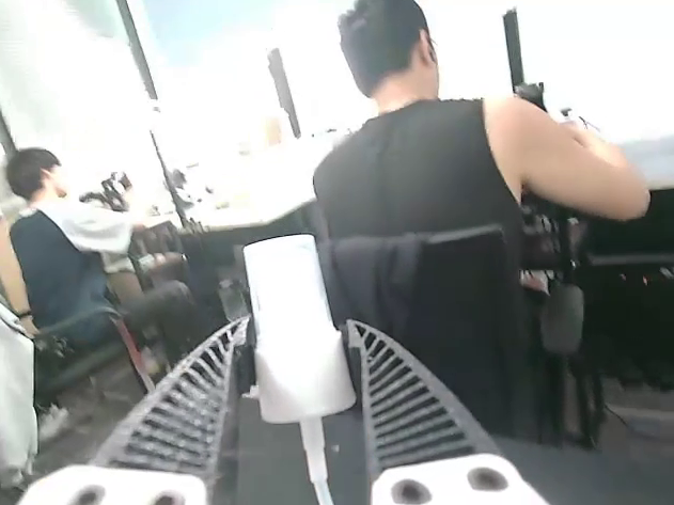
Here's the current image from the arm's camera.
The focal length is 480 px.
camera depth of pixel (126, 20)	316.1 cm.
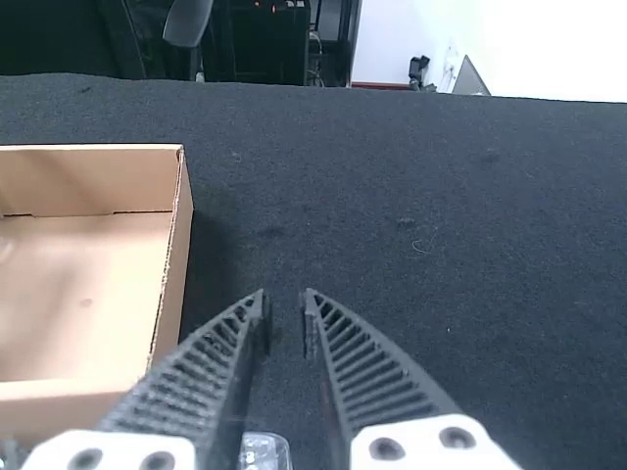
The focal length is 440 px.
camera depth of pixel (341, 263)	27.7 cm.
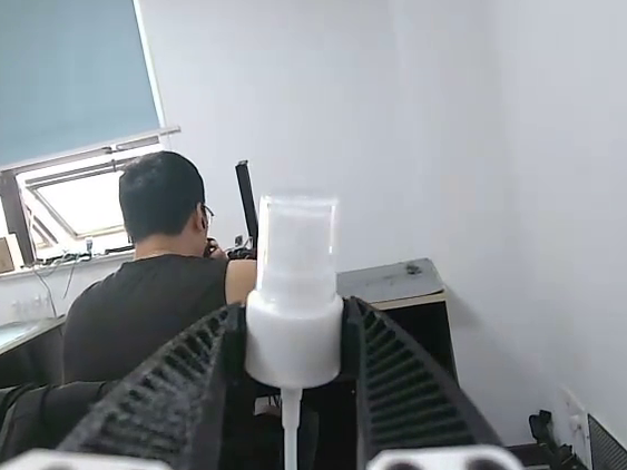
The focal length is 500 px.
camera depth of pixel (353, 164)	184.2 cm.
